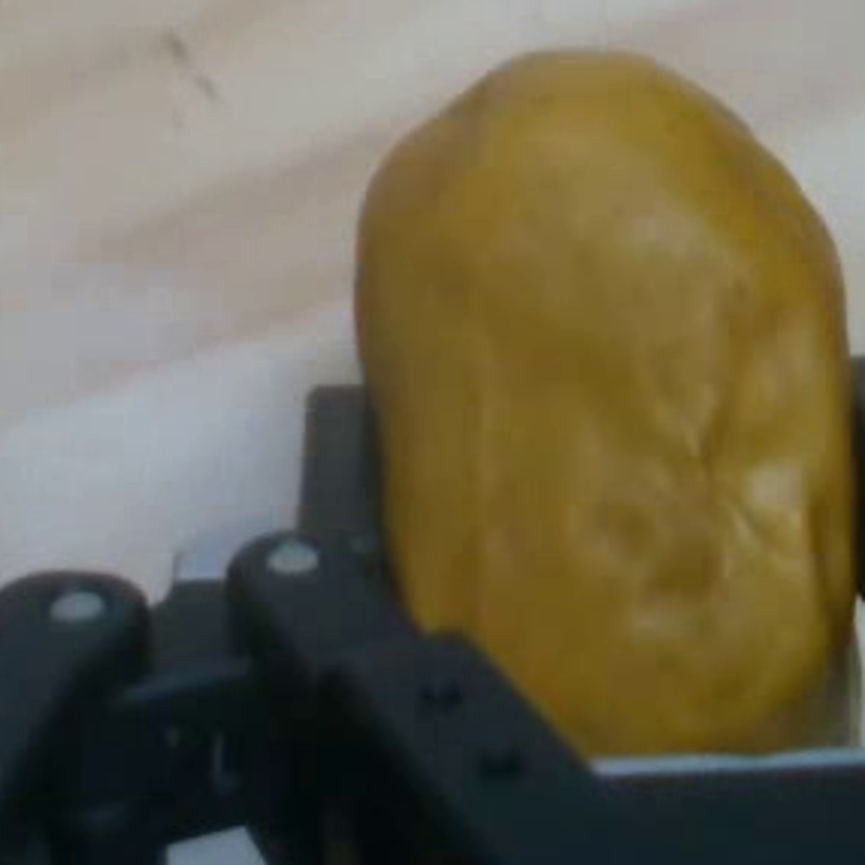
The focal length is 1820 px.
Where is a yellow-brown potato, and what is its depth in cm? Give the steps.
Location: (603, 325)
Edges: (379, 411), (847, 393)
Span in pixels = √((847 − 379)² + (411 − 393)²) = 468 px
True span ≈ 4.3 cm
Depth = focal length × true span ÷ span in pixels = 1820 × 4.3 ÷ 468 = 16.7 cm
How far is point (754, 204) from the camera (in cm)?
17.6
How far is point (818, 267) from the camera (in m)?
0.176
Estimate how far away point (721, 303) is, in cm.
16.6
